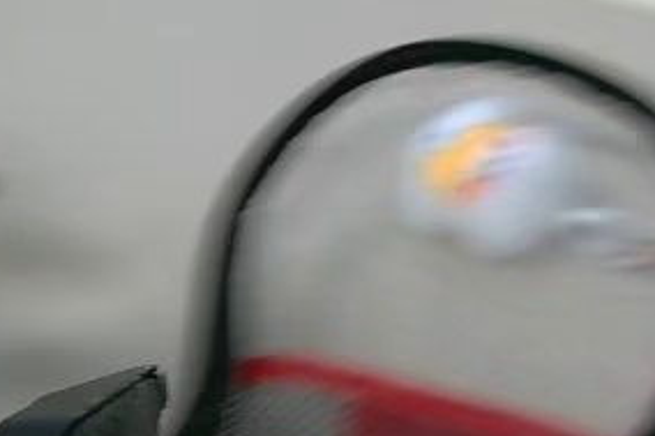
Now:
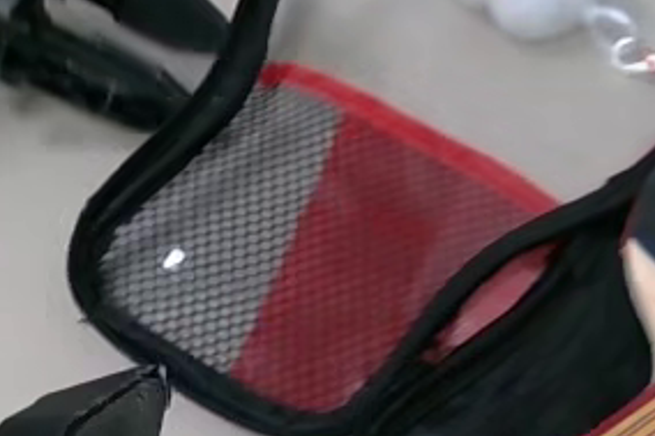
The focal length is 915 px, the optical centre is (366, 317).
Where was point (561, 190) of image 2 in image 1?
[607, 426]
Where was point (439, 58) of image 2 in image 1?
[420, 305]
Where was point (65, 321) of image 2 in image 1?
out of view
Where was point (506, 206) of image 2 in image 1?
out of view
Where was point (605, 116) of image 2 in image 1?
[618, 327]
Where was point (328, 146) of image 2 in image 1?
out of view
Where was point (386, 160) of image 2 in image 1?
out of view
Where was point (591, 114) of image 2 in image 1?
[603, 328]
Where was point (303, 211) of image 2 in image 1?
out of view
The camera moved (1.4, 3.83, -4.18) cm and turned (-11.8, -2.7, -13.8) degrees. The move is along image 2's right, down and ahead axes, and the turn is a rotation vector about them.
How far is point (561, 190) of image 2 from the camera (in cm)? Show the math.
Same point in image 1: (607, 426)
Lens distortion: small
With the camera's turn undone = (607, 426) rotated by (11.8, 2.7, 13.8) degrees = (640, 299)
Shift in y = 299 - 190 = 109 px
Pixels from centre = 299 - 317 = -18 px
Depth = (focal length * move down - pixels from centre * move ahead) / shift = (915 * 3.83 - (-18) * (-4.18)) / 109 = (3504.45 - 75.24) / 109 = 3429.21 / 109 = 31.5 cm
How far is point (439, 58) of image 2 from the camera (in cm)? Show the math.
Same point in image 1: (420, 305)
Lens distortion: small
With the camera's turn undone = (420, 305) rotated by (11.8, 2.7, 13.8) degrees = (489, 134)
Shift in y = 134 - 58 = 76 px
Pixels from centre = 134 - 317 = -183 px
Depth = (focal length * move down - pixels from centre * move ahead) / shift = (915 * 3.83 - (-183) * (-4.18)) / 76 = (3504.45 - 764.94) / 76 = 2739.51 / 76 = 36.0 cm
